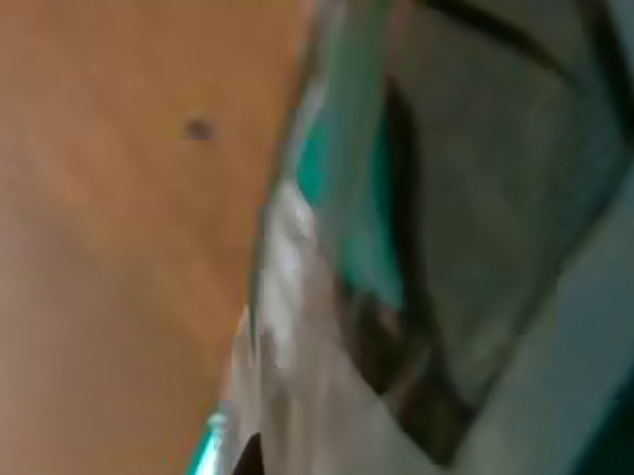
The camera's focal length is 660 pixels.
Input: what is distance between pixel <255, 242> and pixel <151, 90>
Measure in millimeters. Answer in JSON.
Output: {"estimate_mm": 97}
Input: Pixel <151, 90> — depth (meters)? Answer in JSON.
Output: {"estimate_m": 0.334}
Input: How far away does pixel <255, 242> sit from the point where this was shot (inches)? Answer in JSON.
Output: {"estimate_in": 14.2}
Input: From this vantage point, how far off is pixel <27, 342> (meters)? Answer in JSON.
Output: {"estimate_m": 0.326}
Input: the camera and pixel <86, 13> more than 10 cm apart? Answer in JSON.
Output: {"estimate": true}
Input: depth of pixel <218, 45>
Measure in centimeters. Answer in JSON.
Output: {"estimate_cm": 34.3}
